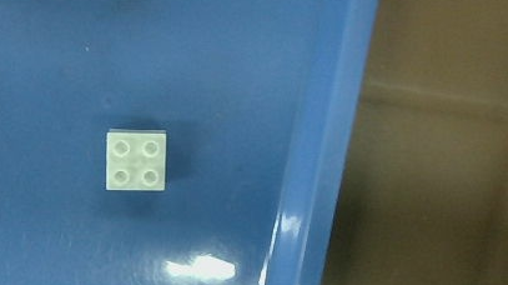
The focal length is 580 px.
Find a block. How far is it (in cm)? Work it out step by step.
Pixel: (134, 151)
Edges: (136, 130), (136, 190)
Apparent span = 190 − 130 = 60 px
Physical span ≈ 3.4 cm
Depth = focal length × physical span ÷ apparent span = 580 × 3.4 ÷ 60 = 32.9 cm
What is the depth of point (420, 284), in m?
0.369
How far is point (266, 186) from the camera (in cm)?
34.9
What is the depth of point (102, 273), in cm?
35.2
